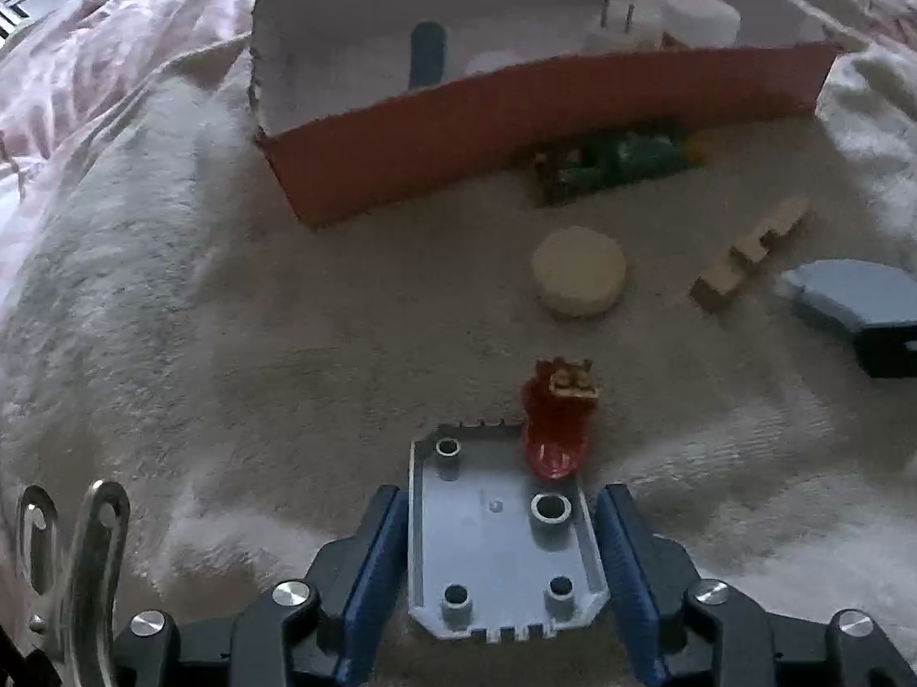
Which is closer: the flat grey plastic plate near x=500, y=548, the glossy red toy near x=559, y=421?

flat grey plastic plate

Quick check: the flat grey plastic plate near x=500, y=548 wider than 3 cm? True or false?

true

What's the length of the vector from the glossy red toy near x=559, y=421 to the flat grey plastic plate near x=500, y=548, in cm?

3.7

